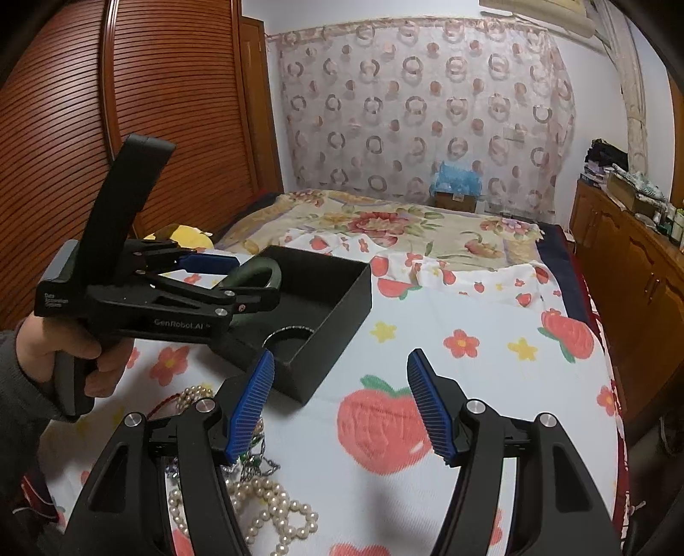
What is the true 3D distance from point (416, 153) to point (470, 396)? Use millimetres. About 1954 millimetres
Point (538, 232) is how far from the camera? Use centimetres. About 96.8 centimetres
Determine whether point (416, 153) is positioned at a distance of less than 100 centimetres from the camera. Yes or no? No
